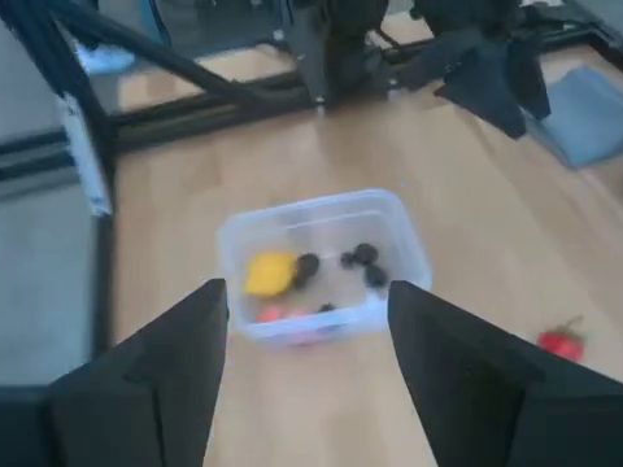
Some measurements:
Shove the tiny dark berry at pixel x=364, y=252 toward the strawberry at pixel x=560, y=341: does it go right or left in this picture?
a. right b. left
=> a. right
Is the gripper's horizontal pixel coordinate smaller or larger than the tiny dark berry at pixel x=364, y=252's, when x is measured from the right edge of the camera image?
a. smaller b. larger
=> b. larger
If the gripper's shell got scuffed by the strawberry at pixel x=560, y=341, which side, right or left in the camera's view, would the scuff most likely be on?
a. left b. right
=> b. right
